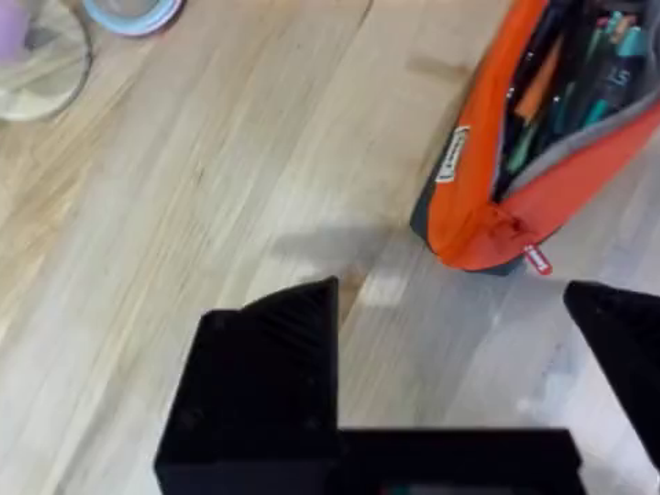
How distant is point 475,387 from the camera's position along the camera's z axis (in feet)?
1.128

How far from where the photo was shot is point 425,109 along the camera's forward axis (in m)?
0.362

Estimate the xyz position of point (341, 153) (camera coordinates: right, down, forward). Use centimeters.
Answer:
(0.9, -6.9, 36.7)

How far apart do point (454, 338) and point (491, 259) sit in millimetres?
73

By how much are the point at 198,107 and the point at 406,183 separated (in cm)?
16.7

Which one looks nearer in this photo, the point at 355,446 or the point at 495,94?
the point at 355,446

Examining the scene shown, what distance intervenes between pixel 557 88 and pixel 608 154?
0.074m

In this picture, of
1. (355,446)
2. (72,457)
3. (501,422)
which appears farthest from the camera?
(72,457)

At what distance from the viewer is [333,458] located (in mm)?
100

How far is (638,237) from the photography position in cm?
33.8

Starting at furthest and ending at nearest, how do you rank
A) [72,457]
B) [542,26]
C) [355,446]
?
[72,457] > [542,26] > [355,446]

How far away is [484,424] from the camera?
0.341 m

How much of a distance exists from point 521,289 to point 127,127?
31.7 cm

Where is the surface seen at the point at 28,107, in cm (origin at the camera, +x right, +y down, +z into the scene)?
(-23.3, -10.8, 39.3)

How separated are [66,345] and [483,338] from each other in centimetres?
30.8

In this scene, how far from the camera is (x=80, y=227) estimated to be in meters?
0.388

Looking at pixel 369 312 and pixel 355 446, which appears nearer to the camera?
pixel 355 446

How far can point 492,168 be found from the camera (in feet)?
0.856

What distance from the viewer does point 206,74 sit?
1.261 ft

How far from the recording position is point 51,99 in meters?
0.391

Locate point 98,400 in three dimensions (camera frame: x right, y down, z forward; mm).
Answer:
(-173, 115, 376)

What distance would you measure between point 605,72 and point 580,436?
9.42 inches

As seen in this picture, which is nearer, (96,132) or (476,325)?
(476,325)
